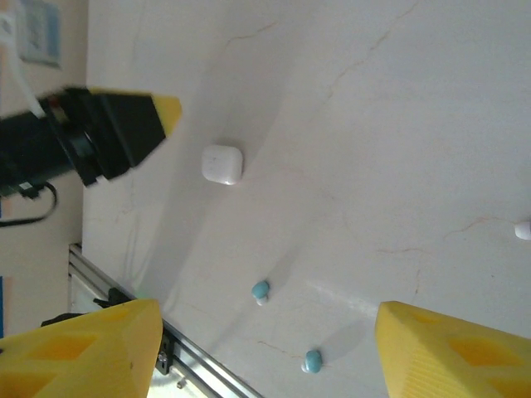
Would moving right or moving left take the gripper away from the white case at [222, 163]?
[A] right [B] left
A
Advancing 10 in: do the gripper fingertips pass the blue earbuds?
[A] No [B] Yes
B
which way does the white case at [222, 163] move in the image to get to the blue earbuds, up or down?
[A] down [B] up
A
